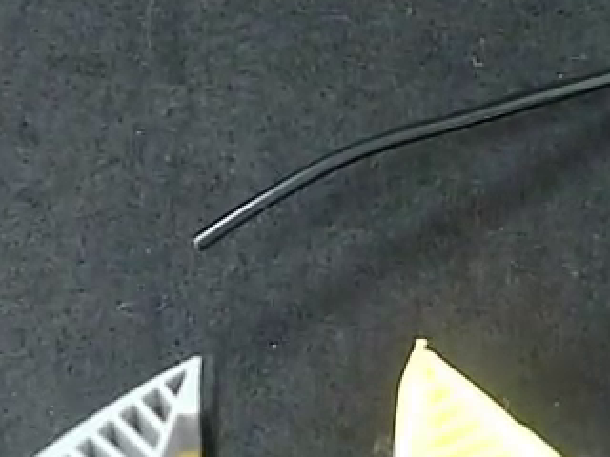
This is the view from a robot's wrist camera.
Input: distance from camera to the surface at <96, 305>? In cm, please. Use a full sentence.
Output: Along the camera's viewing axis, the surface at <96, 305> is 17.4 cm out.
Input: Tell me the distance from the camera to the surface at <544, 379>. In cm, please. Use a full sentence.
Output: The surface at <544, 379> lies at roughly 16.7 cm from the camera.
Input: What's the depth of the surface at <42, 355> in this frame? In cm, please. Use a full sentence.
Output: The surface at <42, 355> has a depth from the camera of 17.1 cm.
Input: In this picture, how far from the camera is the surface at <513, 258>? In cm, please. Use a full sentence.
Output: The surface at <513, 258> sits 17.5 cm from the camera.
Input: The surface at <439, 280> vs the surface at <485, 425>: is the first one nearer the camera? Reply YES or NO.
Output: NO
